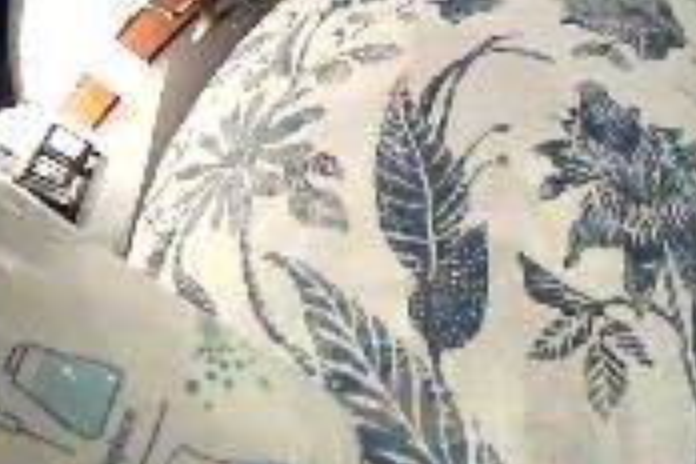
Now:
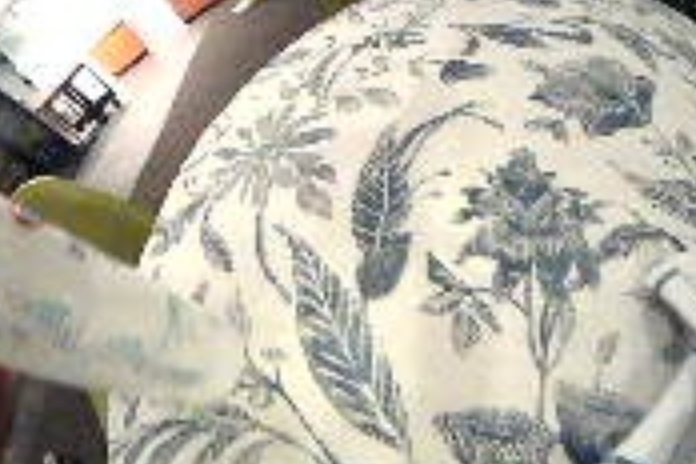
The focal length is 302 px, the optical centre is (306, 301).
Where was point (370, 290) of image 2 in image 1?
[439, 333]
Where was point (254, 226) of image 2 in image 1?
[238, 260]
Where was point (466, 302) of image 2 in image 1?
[597, 326]
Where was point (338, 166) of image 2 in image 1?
[339, 151]
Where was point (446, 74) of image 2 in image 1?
[447, 12]
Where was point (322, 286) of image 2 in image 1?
[358, 339]
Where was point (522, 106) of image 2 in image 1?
[557, 32]
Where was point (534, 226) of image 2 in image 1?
[648, 186]
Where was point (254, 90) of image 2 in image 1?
[214, 92]
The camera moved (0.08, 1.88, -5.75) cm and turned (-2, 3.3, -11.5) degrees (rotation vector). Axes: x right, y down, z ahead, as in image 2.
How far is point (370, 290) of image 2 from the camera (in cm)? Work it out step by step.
In image 1: (439, 333)
Lens distortion: small
Corrected for the turn = (439, 333) rotated by (2, -3.3, 11.5) degrees = (411, 345)
Parallax in y = 345 − 290 = 55 px
Pixels from centre = 345 − 301 = 44 px
Depth = (focal length × move down − pixels from centre × move ahead) ÷ parallax = (302 × 1.88 − 44 × (-5.75)) ÷ 55 = (567.76 − (-253)) ÷ 55 = 820.76 ÷ 55 = 14.9 cm
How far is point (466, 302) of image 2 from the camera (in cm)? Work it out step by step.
In image 1: (597, 326)
Lens distortion: too large to triangulate
Depth ≈ 12.0 cm
